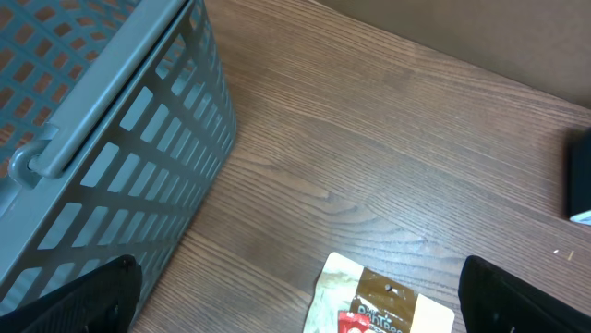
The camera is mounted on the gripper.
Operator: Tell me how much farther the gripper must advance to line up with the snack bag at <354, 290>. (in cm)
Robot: ~18.0 centimetres
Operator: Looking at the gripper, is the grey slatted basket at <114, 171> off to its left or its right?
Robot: left
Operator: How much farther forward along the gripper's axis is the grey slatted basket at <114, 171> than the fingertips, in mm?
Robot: ~85 millimetres
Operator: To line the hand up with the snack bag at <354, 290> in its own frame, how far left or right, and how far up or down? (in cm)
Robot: right: 6.7 centimetres; down: 21.1 centimetres
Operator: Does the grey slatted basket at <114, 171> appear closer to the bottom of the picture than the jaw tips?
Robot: no
